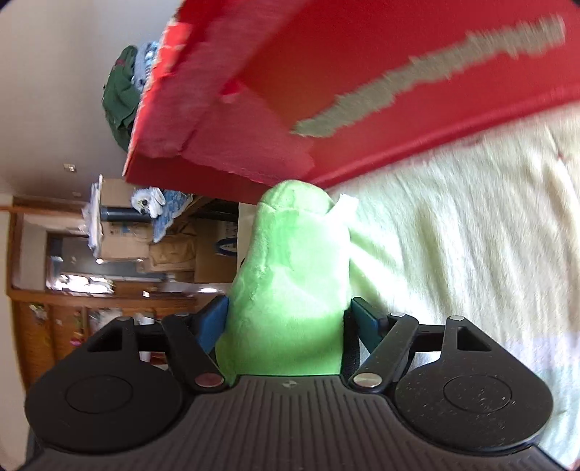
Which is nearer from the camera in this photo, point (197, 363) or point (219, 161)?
point (197, 363)

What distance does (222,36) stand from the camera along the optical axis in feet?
0.201

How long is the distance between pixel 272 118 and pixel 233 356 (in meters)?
0.103

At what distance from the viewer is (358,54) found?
0.231 feet

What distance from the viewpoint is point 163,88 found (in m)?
0.080

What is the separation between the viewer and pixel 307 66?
3.03 inches

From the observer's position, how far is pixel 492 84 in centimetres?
7.2

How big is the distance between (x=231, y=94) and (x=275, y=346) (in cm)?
10.1

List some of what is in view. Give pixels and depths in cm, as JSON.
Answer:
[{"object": "plush", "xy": [290, 290], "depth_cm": 11.3}, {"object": "red box", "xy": [326, 90], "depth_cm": 9.0}, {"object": "cream cloth", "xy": [471, 236], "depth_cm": 11.0}]

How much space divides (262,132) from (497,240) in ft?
0.398

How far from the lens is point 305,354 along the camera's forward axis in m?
0.106

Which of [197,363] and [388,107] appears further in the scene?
[388,107]

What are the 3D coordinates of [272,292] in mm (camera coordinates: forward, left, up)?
(112, 8, -24)

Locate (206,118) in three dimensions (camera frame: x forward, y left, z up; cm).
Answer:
(10.3, 3.5, 4.9)

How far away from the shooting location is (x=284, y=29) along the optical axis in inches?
2.39

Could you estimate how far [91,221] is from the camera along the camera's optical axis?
0.979m

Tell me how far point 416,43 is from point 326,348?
121 millimetres

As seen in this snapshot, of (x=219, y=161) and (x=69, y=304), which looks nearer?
(x=219, y=161)
